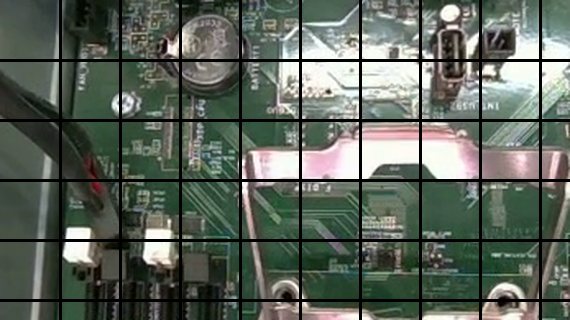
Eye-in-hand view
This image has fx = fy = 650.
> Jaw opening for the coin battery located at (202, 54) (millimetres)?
22 mm
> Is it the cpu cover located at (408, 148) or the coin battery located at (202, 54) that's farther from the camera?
the coin battery
